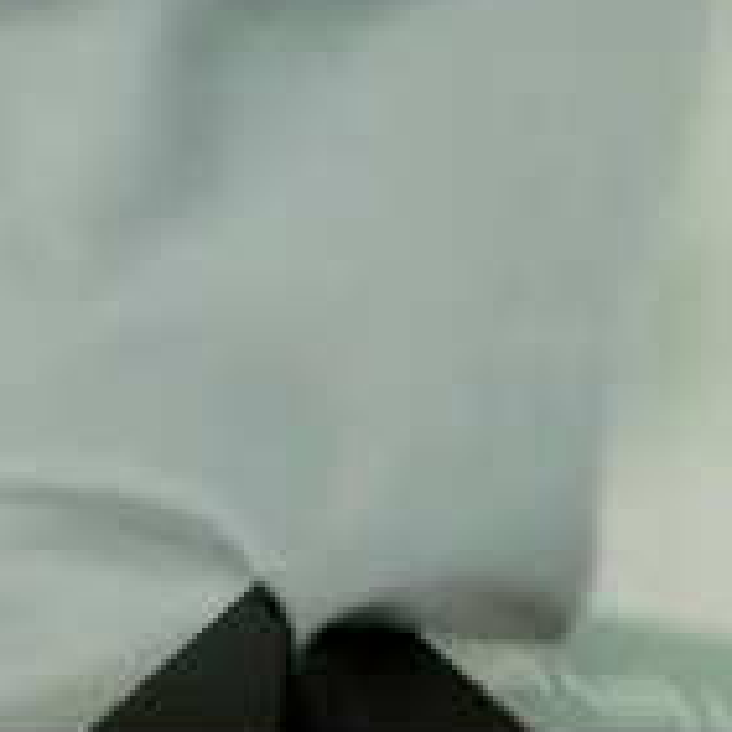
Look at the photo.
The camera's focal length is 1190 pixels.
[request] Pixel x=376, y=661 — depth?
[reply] 15.3 centimeters
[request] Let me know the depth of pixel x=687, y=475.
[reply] 26.6 centimeters
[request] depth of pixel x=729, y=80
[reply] 24.1 centimeters
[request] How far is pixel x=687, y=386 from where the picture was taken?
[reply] 26.1 centimeters
